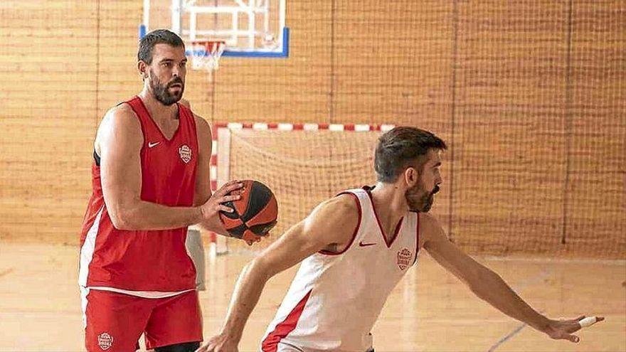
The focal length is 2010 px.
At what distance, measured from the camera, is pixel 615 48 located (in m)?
24.1

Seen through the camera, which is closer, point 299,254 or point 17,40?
point 299,254

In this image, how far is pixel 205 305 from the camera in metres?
16.6

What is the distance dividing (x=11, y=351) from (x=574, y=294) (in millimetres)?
7296

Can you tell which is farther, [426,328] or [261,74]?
[261,74]

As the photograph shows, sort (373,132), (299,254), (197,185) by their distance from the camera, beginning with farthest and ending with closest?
(373,132) > (197,185) > (299,254)

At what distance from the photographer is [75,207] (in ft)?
81.0

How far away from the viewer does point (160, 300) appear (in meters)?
8.04

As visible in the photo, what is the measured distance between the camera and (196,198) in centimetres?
848

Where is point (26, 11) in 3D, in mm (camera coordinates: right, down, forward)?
(-3498, -2007, 24569)

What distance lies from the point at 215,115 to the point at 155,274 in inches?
654

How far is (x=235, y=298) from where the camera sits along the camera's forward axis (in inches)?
265

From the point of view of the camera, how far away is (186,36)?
21948mm

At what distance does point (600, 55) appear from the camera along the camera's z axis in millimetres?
24054

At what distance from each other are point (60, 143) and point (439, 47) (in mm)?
4801

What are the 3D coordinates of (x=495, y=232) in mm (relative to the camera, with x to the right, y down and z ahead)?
(2204, 679, 24296)

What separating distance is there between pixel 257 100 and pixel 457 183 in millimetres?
2627

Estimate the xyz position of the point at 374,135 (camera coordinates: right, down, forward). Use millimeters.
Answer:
(722, -476, 23600)

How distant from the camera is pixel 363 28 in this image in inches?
955

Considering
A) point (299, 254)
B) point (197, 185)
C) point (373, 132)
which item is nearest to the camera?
point (299, 254)

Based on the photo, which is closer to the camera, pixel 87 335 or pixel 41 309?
pixel 87 335

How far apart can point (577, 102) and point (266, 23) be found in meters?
4.26

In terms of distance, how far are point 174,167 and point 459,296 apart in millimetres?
10711
